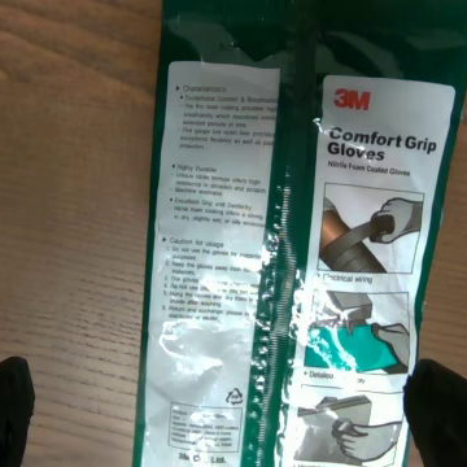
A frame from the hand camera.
1. Horizontally speaking, is the pack @ (311,86) right of the tool tip?
yes
2. Where along the depth axis is the pack @ (311,86), counting from the camera?
Approximately 7.1 inches.
3. To aim straight at the pack @ (311,86), how far up or down in the gripper frame should the gripper travel?
2.0 inches up relative to the gripper axis.
